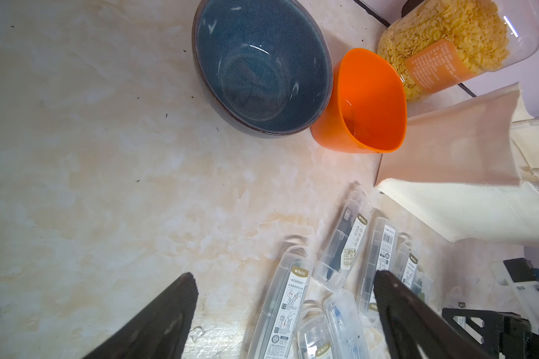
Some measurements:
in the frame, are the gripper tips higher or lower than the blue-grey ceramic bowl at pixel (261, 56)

Lower.

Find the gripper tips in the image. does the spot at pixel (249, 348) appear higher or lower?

Lower.

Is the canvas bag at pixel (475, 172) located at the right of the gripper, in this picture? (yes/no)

Yes.

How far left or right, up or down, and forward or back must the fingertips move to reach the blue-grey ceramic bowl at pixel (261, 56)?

Left: 0.026m / up: 0.095m / forward: 0.211m.

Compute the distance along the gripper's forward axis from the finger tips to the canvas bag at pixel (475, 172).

Approximately 0.137m.

